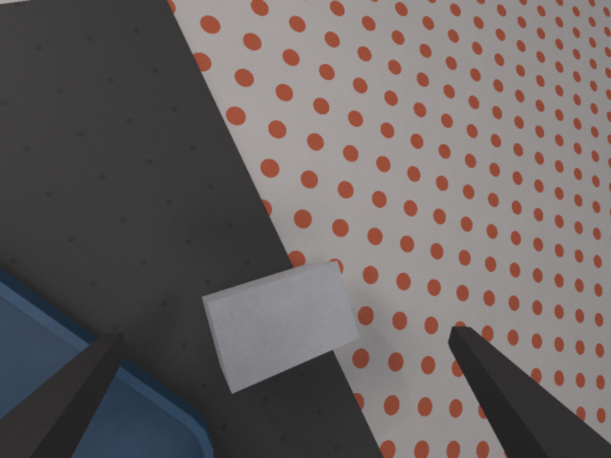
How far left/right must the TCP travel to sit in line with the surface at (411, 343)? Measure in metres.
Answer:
0.085 to the right
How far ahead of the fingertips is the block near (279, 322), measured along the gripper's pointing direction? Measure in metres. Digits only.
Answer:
0.045
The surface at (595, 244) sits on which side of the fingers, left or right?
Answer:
right
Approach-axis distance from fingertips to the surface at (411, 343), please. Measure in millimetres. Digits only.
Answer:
95
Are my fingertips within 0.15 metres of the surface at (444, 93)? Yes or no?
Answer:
No
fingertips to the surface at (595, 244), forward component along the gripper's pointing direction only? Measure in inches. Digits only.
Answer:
7.7
